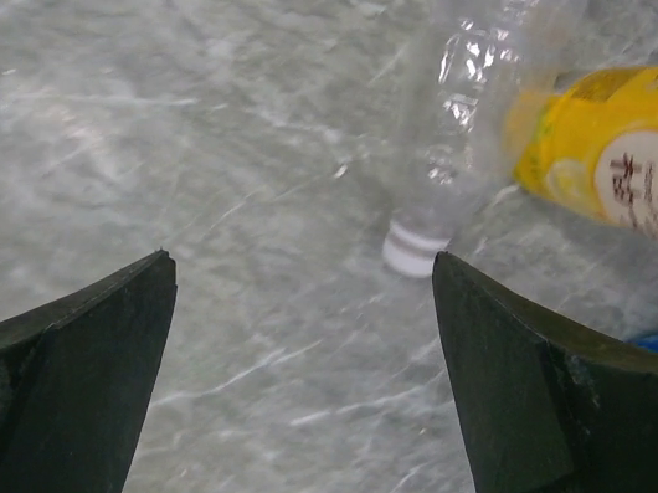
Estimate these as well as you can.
In this photo, the way the yellow juice bottle must go, left or right, to reach the white cap at pixel (407, 252) is left.
The yellow juice bottle is the target; the vertical direction the white cap at pixel (407, 252) needs to travel in the image is up.
